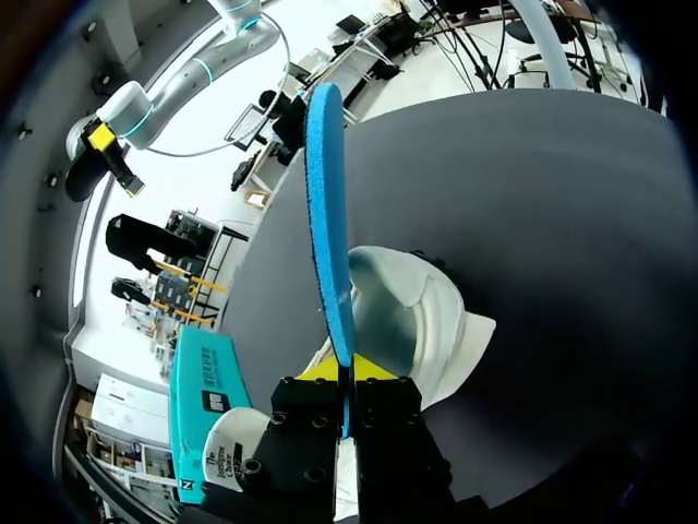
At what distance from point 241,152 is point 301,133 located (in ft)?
3.718

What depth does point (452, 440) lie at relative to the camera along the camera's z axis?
135 mm

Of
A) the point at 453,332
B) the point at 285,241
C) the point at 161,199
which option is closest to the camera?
the point at 453,332

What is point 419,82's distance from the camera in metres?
1.856

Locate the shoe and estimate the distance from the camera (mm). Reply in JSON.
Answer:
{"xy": [420, 317], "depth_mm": 104}

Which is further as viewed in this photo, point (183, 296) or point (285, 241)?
point (183, 296)

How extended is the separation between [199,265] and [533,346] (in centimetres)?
281.4

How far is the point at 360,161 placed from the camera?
0.412m

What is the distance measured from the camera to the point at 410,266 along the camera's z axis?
0.363ft

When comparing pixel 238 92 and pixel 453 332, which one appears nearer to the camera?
pixel 453 332

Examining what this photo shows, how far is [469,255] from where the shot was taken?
193mm

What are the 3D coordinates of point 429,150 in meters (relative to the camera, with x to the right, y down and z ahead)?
(0.116, -0.166, 0.282)

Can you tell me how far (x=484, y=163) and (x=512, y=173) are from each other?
38mm

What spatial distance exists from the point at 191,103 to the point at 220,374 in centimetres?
332.2

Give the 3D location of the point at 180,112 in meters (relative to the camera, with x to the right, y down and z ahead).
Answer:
(-2.160, -2.001, 1.875)

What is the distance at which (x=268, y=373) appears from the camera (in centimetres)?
37.1

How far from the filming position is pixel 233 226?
2730 mm

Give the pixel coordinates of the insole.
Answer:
(328,209)

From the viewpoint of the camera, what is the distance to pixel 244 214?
2.769 metres
